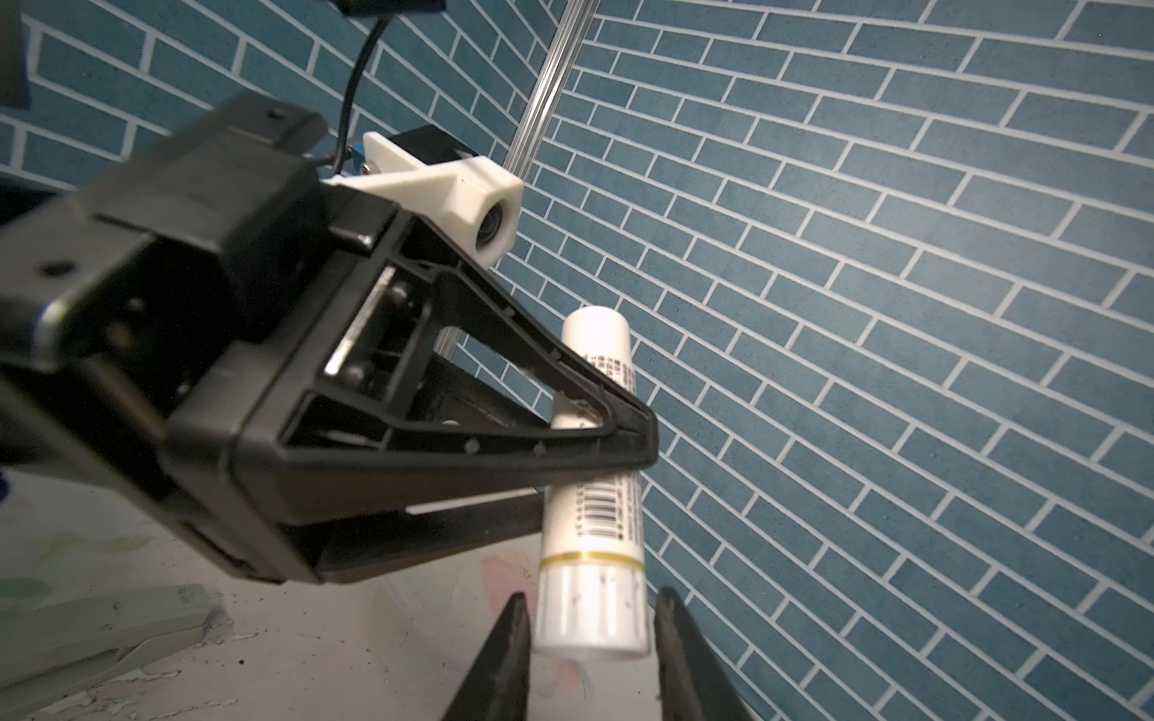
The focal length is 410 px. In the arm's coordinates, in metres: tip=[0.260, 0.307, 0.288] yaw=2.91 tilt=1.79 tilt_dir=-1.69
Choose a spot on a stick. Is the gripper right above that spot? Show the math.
Stick: pixel (594, 530)
Spot straight below the gripper: (582, 610)
Error right in the image: about -0.006 m (measured parallel to the ground, though from here the point appears right of the landing spot)
Error up in the image: about 0.000 m
Image right, in the arm's axes = (cos(yaw), sin(yaw)) = (cos(2.91), sin(2.91)) = (-0.973, 0.230)
Image up, in the arm's axes = (-sin(yaw), cos(yaw)) = (-0.230, -0.973)
Move = error right * image right + error up * image up = -0.006 * (-0.973, 0.230) + 0.000 * (-0.230, -0.973) = (0.006, -0.001) m
Goal = tip + move = (0.260, 0.307) + (0.006, -0.001) = (0.266, 0.306) m
Distance to move = sqrt(0.006^2 + (-0.001)^2) = 0.006 m
Lined up (within 0.02 m)? 0.006 < 0.02, so yes
